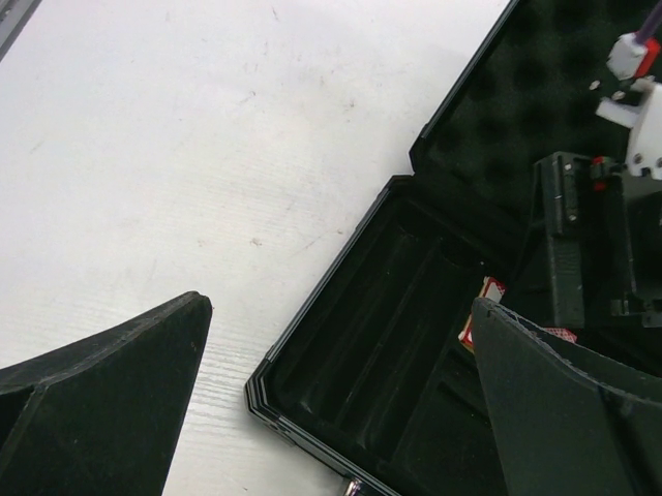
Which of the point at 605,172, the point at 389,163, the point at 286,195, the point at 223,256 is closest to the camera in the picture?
the point at 605,172

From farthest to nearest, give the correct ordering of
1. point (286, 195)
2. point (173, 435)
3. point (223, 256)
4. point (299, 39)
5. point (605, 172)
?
point (299, 39)
point (286, 195)
point (223, 256)
point (605, 172)
point (173, 435)

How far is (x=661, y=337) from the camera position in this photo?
1.131 ft

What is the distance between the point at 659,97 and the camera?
249mm

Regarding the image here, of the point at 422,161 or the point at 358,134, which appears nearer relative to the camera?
the point at 422,161

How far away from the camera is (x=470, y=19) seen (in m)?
0.562

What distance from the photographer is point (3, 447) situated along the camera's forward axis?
0.215ft

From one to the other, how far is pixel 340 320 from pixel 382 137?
7.77 inches

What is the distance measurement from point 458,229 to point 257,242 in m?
0.163

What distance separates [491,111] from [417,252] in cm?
12.4

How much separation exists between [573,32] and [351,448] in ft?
1.057

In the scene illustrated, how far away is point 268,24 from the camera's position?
466 millimetres

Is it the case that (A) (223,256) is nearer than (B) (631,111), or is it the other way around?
(B) (631,111)

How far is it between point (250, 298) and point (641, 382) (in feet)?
0.931

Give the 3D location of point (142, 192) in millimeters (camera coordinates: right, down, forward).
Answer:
(-144, -42, 350)

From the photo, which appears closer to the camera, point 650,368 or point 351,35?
point 650,368

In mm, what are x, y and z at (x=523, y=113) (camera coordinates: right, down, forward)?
(147, -103, 334)

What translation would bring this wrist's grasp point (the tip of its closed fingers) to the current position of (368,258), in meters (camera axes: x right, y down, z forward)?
(0.027, -0.010, 0.194)

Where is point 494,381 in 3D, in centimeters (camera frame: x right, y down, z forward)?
(4.5, 3.6, 11.9)

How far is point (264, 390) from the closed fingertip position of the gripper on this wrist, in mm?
135

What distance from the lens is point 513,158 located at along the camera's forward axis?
34.8cm

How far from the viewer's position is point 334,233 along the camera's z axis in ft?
1.235

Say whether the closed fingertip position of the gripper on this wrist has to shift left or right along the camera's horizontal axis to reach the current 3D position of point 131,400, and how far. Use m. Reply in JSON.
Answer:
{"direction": "left", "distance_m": 0.047}

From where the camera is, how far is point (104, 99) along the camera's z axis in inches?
14.87

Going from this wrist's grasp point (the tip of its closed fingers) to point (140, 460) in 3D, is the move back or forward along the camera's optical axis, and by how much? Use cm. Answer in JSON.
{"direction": "back", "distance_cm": 4.4}

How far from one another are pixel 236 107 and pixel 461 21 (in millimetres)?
330

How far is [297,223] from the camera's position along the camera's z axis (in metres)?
0.371
